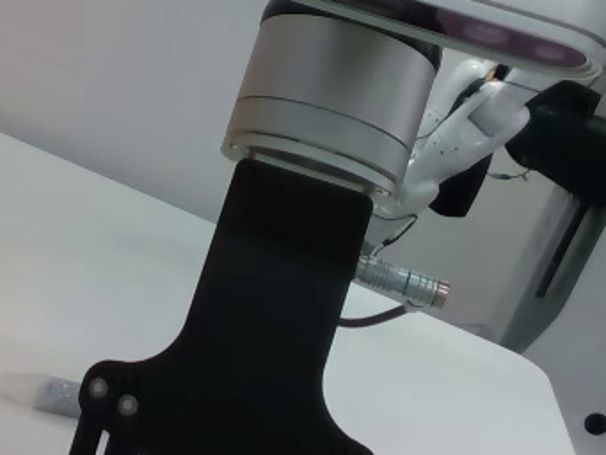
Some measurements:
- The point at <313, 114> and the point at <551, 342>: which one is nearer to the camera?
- The point at <313, 114>.
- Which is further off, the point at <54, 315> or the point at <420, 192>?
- The point at <420, 192>.
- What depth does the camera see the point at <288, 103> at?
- About 0.27 m.
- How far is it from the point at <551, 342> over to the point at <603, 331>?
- About 0.09 m.
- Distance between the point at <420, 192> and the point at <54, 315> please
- About 1.56 m.
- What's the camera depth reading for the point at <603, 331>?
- About 2.14 m.
